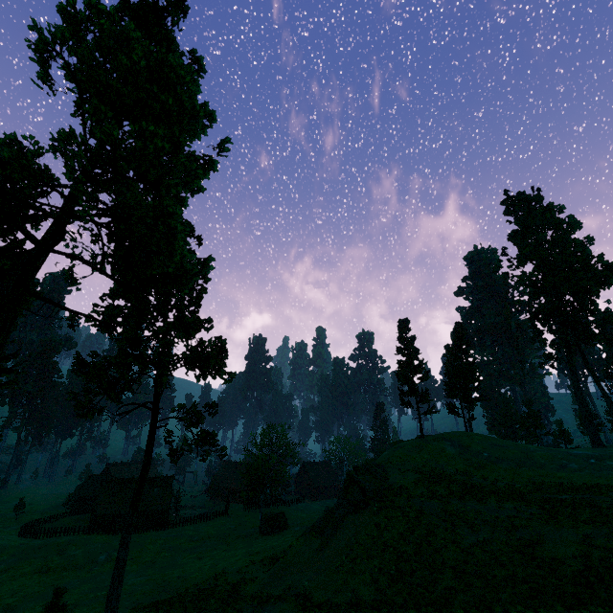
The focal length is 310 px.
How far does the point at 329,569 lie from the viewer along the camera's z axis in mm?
21516

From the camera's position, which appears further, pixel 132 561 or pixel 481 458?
pixel 132 561

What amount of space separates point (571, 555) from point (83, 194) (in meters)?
30.7

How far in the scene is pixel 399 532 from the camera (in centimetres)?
2120

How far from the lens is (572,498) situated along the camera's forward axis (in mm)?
21672

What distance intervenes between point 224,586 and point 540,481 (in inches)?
1184

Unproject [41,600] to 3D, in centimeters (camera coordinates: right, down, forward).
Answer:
(-2452, 2718, 2838)

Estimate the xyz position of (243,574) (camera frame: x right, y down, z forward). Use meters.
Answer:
(-5.55, 23.68, 27.11)

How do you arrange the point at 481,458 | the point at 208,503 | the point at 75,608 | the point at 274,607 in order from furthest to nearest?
1. the point at 208,503
2. the point at 481,458
3. the point at 75,608
4. the point at 274,607

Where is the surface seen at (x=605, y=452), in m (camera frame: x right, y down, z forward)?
(33.57, 16.38, 34.38)

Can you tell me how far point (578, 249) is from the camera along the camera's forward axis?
151 ft

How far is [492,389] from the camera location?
7962 centimetres

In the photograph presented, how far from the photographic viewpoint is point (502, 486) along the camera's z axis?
93.7 ft

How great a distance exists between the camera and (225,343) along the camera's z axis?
2419 centimetres

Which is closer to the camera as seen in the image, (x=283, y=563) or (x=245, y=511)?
(x=283, y=563)

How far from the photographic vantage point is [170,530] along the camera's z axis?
49.2 m

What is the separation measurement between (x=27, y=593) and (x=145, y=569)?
10.6 metres

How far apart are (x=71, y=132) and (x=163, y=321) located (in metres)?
12.3

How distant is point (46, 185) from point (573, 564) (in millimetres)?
34871

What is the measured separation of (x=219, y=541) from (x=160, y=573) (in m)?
11.0

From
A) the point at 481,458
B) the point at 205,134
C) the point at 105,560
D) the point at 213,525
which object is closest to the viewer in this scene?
the point at 205,134

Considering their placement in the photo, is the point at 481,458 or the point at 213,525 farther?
the point at 213,525

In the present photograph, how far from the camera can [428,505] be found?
2283 centimetres
